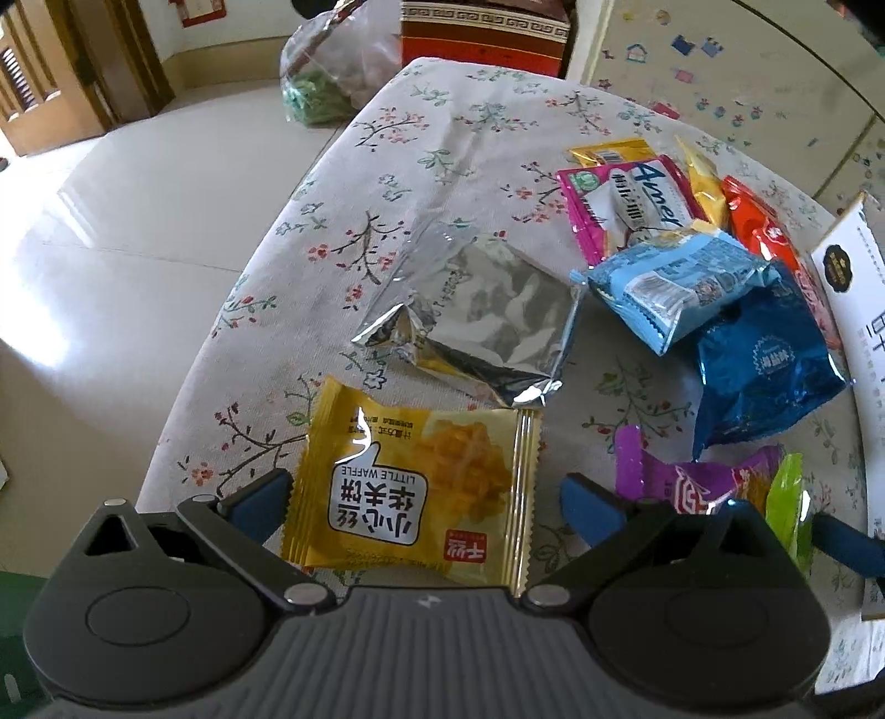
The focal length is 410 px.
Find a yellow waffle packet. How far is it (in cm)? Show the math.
Pixel: (409, 487)
Edge pixels: (298, 468), (533, 500)
Apparent size = sqrt((533 - 298)^2 + (500 - 468)^2) = 237 px
True size: about 7.9 cm
Distance from the camera = focal length * true size / apparent size = 410 * 7.9 / 237 = 13.7 cm
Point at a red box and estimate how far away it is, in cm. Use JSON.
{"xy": [481, 39], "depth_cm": 37.7}
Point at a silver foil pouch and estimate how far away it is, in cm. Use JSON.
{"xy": [481, 309], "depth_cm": 14.8}
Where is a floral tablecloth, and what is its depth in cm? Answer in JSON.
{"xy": [442, 138], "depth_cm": 22.6}
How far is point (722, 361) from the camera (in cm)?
13.4
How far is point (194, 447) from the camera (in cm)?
15.2
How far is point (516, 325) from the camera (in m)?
0.147
